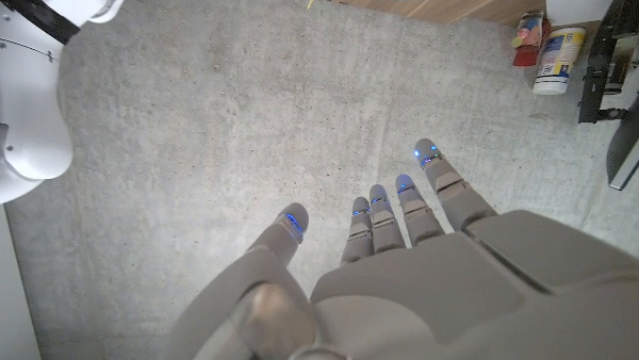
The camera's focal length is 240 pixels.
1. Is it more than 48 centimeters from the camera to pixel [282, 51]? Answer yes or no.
Yes.
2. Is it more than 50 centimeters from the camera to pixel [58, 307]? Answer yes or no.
Yes.
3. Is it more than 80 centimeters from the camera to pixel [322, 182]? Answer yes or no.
Yes.
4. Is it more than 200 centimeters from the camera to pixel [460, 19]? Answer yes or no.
No.
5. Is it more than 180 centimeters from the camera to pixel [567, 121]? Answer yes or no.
No.
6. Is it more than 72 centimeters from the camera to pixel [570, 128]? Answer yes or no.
Yes.
